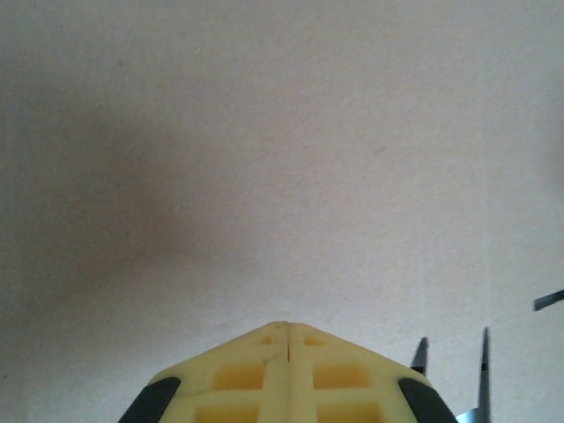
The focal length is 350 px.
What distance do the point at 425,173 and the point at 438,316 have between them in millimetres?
82

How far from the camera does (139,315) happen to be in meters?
0.122

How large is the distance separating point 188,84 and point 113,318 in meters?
0.089

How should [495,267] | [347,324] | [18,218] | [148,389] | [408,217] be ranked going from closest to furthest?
[148,389] < [18,218] < [347,324] < [408,217] < [495,267]

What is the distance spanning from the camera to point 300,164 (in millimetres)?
155

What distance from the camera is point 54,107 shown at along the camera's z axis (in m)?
0.112

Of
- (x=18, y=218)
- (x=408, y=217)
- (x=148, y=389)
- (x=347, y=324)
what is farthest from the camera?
(x=408, y=217)

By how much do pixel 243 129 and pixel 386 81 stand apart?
8.8 centimetres

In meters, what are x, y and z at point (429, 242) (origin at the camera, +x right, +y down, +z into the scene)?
(0.084, 0.016, 0.194)

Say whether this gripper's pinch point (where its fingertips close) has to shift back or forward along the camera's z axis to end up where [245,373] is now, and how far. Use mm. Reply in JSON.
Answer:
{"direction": "back", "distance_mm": 21}

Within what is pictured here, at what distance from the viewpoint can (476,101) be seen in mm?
218

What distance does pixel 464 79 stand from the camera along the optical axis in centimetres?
21.3

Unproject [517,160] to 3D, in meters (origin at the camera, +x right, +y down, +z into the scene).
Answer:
(0.164, -0.036, 0.238)

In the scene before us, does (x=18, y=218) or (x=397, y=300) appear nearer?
(x=18, y=218)

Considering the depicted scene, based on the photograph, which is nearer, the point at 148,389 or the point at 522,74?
the point at 148,389

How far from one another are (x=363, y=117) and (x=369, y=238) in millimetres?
60

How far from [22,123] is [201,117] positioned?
5.8 cm

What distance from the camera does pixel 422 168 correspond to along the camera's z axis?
0.193 metres

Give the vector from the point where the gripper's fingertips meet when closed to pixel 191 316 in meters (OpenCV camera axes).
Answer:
(-0.035, 0.005, 0.037)

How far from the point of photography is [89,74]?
117 millimetres

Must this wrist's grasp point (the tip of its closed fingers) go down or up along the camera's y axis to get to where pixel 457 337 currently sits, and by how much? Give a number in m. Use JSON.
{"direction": "down", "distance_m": 0.039}

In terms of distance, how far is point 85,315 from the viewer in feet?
0.376

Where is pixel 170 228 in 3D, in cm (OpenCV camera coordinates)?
(-4.0, 0.6, 12.8)

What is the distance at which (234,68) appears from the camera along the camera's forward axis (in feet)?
0.465

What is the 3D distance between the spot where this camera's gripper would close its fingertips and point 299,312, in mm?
61

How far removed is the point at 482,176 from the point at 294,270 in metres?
0.147

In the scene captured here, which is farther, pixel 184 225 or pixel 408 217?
pixel 408 217
